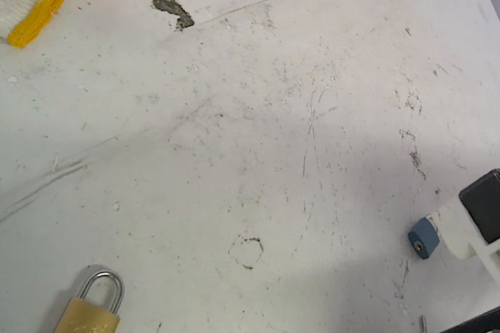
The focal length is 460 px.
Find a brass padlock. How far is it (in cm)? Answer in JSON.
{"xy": [85, 327], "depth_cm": 21.1}
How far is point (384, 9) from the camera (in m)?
0.533
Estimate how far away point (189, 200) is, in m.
0.282
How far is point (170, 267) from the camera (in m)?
0.258
